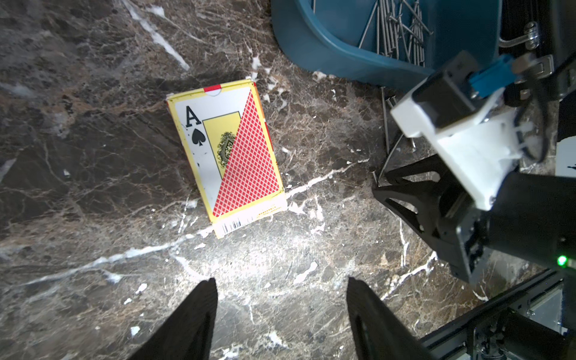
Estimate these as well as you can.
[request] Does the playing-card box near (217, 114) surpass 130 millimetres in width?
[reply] nope
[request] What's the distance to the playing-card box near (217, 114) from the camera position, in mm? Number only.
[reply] 153
